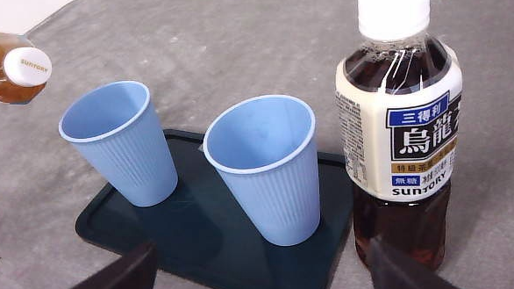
would 3.7 in of forward travel leave the gripper short of the tray at <209, 244>
(yes/no)
=> Yes.
Find the left/right offset of the tray at <209, 244> relative to the tips of the gripper.
=> 1.9 in left.
